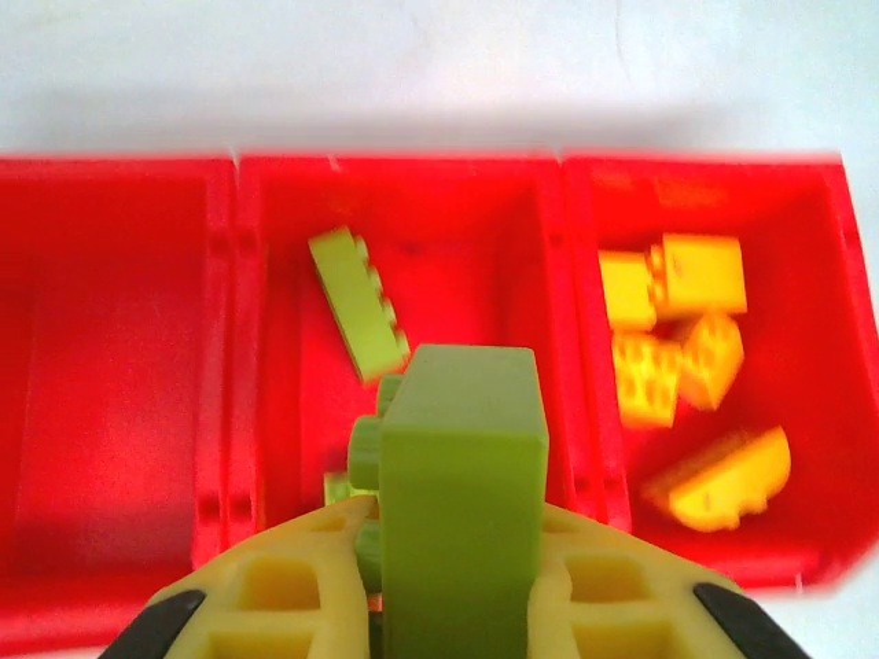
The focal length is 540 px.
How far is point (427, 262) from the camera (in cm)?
27.3
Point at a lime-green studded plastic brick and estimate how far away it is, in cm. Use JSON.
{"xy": [453, 453], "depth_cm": 6.1}
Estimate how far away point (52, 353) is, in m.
0.244
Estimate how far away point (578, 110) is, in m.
0.303
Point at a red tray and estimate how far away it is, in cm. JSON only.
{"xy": [181, 391], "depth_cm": 25.0}
